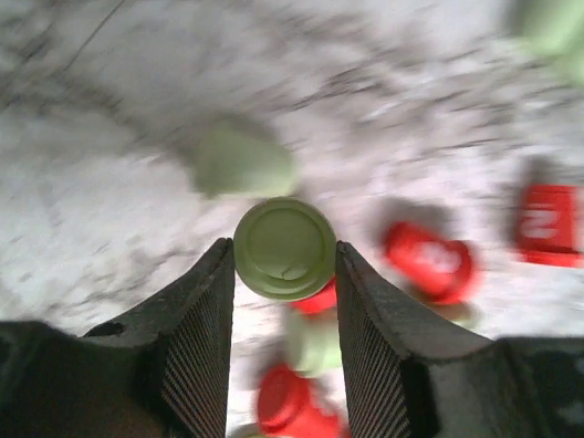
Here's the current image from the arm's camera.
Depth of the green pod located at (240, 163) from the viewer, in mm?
Around 213 mm.
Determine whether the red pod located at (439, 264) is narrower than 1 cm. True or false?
False.
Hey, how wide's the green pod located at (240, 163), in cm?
Around 3.0 cm.
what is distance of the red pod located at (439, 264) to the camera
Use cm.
Around 21.1 cm.
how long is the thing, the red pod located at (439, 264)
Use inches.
Around 1.8 in.
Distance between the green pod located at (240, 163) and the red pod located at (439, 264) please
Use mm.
Around 109 mm.
